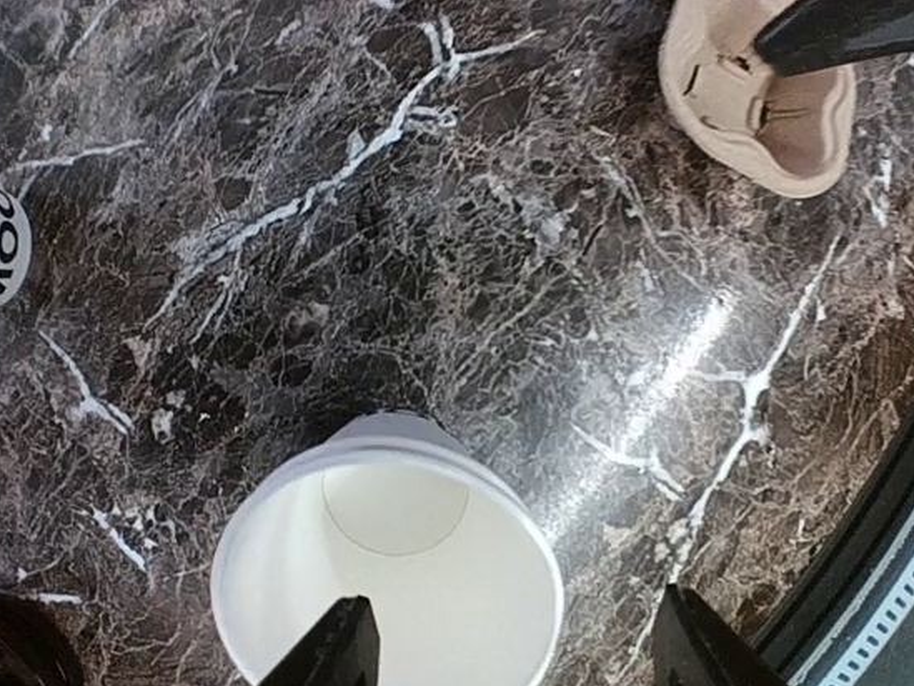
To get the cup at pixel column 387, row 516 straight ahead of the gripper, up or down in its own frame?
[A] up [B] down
B
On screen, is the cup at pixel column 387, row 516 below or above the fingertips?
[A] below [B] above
B
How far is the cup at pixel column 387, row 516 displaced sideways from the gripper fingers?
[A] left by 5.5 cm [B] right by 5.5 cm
A
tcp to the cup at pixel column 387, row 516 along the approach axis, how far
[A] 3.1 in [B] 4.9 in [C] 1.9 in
B
